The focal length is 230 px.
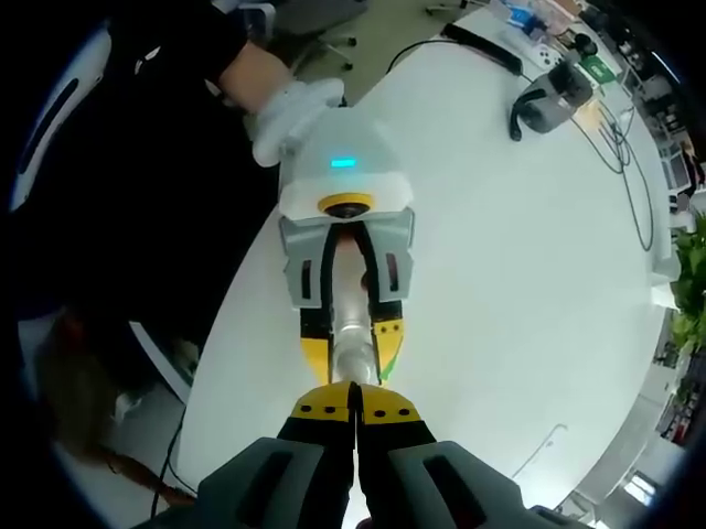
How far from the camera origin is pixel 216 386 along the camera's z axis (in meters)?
0.225

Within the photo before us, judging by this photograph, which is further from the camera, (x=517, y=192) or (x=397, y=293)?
(x=517, y=192)

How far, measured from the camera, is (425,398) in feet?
0.780

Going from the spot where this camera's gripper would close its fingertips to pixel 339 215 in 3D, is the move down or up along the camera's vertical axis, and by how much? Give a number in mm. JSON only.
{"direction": "up", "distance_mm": 83}

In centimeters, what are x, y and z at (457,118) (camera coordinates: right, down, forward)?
(12.1, -19.8, 23.6)

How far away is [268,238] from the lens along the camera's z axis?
227 millimetres

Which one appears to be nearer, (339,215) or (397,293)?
(339,215)

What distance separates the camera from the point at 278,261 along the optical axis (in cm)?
22.8

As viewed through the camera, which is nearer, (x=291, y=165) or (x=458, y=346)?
(x=291, y=165)

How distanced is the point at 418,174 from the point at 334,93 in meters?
0.161

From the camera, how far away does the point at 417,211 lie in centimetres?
23.5

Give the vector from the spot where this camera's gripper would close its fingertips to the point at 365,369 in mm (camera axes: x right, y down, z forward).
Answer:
(-10, 10, 20)

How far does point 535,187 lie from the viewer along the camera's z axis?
9.56 inches

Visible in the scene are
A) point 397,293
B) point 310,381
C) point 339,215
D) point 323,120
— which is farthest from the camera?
point 310,381

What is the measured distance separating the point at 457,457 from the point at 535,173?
35.0cm

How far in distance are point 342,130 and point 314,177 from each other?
0.026 m

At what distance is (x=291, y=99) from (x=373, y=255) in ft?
0.357

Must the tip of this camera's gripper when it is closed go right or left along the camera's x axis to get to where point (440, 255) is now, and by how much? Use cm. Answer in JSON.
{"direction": "right", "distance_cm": 7.0}

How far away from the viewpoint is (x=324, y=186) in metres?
0.093

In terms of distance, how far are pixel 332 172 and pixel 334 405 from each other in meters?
0.092

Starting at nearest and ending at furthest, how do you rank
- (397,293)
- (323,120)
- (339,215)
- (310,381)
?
1. (323,120)
2. (339,215)
3. (397,293)
4. (310,381)

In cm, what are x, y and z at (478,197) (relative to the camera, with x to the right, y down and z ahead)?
(13.3, -8.6, 23.8)

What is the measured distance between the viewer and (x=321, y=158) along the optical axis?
0.087 m

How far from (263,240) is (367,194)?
165 mm

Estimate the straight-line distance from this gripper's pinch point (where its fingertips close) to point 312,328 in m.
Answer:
0.057

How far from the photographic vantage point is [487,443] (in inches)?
9.59

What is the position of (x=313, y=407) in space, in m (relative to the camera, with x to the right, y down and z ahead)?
(-0.019, 0.052, 0.078)
